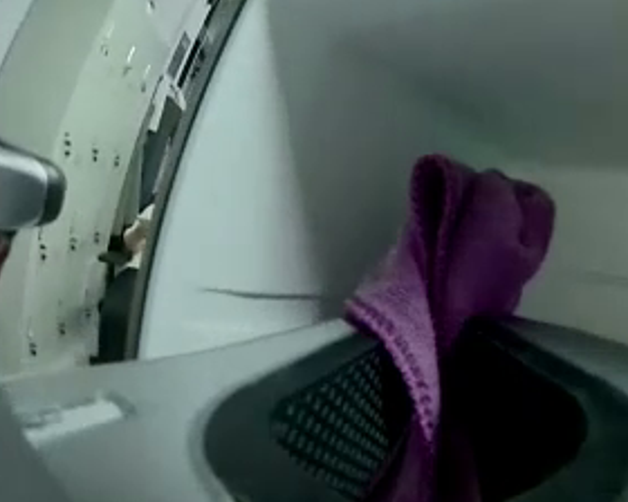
what is distance of the spot at (357, 335) to the camera
Report lengths in m. 0.093
Tell me how far it is between the spot at (357, 335) and the spot at (335, 119). Report lengths in m. 0.081
what depth is the spot at (324, 169) at
Report lengths in m. 0.133
What's the range from the camera to the spot at (613, 3), in m? 0.044
How far does the camera sit from the spot at (292, 225), in m? 0.133
the depth at the spot at (624, 48), in m? 0.056
Judge whether the spot at (335, 119) lies more than 0.3 m away from the camera. Yes or no? no
